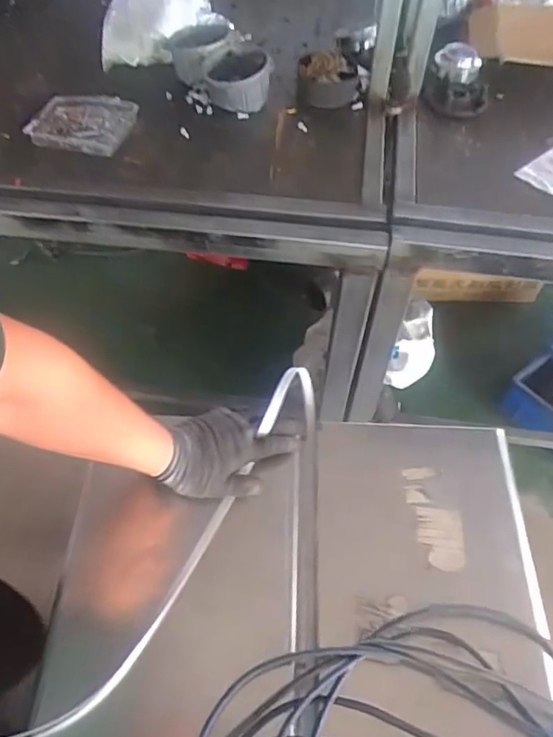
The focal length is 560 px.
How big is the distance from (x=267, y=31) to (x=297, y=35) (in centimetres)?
6.9

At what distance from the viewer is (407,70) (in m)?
1.084

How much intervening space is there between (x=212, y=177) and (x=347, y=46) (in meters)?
0.474

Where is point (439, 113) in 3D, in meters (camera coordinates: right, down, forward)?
(0.315, -0.495, 1.095)

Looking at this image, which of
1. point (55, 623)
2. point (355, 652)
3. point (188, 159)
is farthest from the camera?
point (188, 159)

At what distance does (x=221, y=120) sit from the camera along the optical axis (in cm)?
111.6

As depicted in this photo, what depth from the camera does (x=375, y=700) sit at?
1.910ft

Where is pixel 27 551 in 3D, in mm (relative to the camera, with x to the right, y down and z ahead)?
(-524, 385, 1186)

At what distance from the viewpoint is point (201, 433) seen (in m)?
0.723

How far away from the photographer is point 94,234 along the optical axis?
0.956 m

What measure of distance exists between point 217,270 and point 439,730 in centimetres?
154.6

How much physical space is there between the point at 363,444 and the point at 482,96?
0.776 m

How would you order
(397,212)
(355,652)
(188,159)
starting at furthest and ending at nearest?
(188,159)
(397,212)
(355,652)

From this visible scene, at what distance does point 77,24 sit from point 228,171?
27.69 inches

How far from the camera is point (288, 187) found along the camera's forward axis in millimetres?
973

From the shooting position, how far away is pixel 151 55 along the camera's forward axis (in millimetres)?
1169

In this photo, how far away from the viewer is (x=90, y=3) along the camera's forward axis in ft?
4.582

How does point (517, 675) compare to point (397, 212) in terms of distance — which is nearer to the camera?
point (517, 675)

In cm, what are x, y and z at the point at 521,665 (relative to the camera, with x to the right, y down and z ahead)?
(26.2, 31.7, 60.2)

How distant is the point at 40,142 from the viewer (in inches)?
40.44

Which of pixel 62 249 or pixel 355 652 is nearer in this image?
pixel 355 652

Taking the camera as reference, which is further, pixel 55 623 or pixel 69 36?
pixel 69 36

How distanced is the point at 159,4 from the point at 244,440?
1.027 meters
